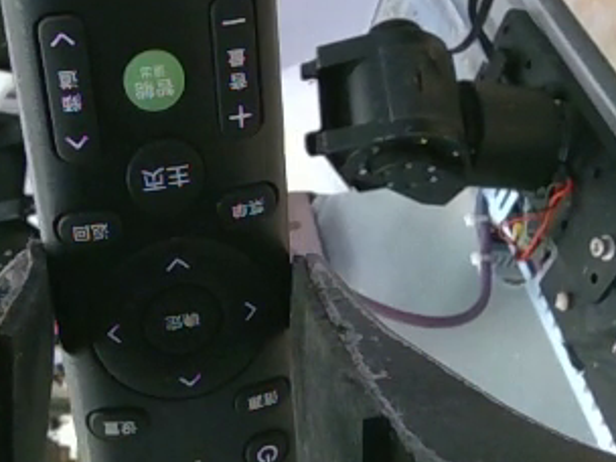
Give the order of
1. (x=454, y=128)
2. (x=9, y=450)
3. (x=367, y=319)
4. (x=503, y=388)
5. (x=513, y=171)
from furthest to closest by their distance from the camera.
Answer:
(x=503, y=388), (x=513, y=171), (x=454, y=128), (x=367, y=319), (x=9, y=450)

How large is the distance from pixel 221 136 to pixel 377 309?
2.161ft

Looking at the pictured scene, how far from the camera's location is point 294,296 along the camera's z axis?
0.413 ft

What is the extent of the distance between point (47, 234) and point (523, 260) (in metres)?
0.464

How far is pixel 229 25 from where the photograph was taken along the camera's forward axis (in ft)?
0.395

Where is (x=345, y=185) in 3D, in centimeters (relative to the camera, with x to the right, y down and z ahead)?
(2.0, -2.6, 49.4)

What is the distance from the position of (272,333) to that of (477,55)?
524mm

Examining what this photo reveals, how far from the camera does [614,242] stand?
485mm

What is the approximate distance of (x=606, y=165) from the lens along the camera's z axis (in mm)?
490

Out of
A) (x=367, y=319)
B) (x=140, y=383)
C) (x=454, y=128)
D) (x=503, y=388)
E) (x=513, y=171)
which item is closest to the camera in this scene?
(x=367, y=319)

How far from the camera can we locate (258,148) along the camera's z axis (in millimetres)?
130

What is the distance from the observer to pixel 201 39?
0.120 metres

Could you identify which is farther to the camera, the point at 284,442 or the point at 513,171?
the point at 513,171

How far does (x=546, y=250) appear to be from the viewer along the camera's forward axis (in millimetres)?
545

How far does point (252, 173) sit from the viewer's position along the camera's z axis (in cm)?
13.1

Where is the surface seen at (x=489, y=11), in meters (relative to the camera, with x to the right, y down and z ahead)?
(0.126, -0.155, 0.623)

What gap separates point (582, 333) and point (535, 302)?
0.048 meters

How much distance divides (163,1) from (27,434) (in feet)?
0.192

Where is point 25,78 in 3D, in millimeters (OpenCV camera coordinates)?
(-40, -21, 118)

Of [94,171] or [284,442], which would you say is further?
[284,442]

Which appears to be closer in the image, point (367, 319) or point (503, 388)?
point (367, 319)

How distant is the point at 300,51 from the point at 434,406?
77.8 cm

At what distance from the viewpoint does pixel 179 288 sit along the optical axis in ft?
0.446
